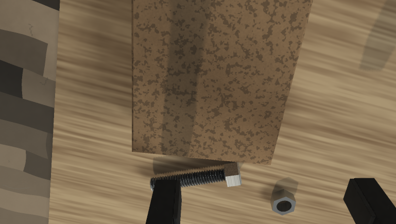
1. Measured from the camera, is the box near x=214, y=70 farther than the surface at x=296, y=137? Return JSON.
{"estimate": false}
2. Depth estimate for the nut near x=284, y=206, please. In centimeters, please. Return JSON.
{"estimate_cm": 18.5}
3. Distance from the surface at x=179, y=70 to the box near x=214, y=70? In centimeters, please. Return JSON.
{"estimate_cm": 1.4}
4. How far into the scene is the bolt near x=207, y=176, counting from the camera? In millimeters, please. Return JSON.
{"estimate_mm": 169}
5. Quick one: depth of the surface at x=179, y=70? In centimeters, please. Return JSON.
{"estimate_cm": 12.1}
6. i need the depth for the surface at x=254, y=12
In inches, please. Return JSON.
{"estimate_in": 4.3}
